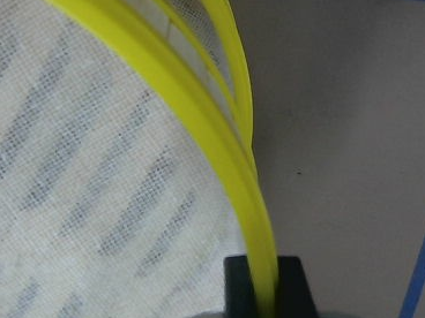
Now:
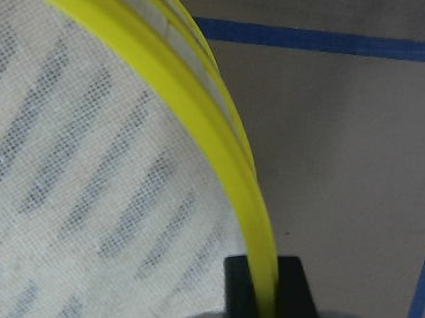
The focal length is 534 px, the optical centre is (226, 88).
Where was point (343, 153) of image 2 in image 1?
[355, 95]
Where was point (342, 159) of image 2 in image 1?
[354, 101]
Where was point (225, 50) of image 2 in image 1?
out of view
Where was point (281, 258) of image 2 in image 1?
on the gripper
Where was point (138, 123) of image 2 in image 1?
moved
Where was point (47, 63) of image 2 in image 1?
moved
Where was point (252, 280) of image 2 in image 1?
on the gripper
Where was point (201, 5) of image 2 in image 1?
out of view
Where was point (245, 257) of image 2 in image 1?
on the gripper
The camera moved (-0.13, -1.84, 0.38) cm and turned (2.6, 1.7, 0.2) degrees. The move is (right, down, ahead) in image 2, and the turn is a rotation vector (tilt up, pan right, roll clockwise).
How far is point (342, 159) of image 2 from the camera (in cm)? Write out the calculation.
Match in image 1: (354, 101)
Lens distortion: small
Corrected for the turn = (354, 101) rotated by (-2.6, -1.7, -0.2) degrees = (338, 125)
Parallax in y = 125 − 159 = -34 px
Pixels from centre = 125 − 88 = 37 px
Depth = (focal length × move down − pixels from centre × move ahead) ÷ parallax = (534 × (-1.84) − 37 × 0.38) ÷ (-34) = (-982.56 − 14.06) ÷ (-34) = -996.62 ÷ (-34) = 29.3 cm
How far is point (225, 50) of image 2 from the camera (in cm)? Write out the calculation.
Match in image 1: out of view, so can't triangulate
Depth ≈ 25.7 cm
